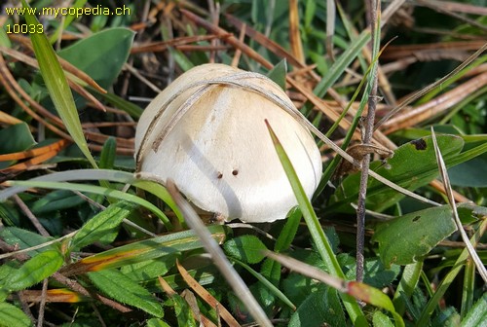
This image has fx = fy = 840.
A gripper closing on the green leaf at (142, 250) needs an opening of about 0.005 meters.
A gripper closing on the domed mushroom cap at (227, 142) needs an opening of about 0.047 meters.
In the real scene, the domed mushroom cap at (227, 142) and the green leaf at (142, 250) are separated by 0.035 meters, point to point.
